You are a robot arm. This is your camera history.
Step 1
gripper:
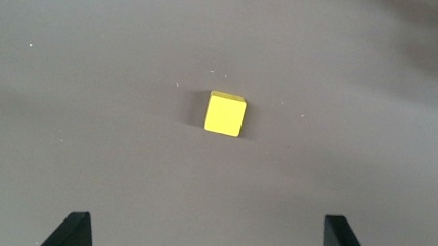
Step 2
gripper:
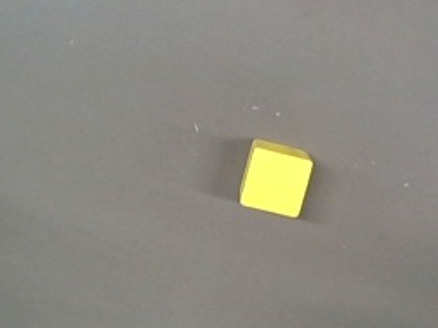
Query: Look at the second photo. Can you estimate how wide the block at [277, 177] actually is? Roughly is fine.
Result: About 54 millimeters across.
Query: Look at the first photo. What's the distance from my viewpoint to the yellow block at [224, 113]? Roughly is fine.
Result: It's about 546 millimeters away.
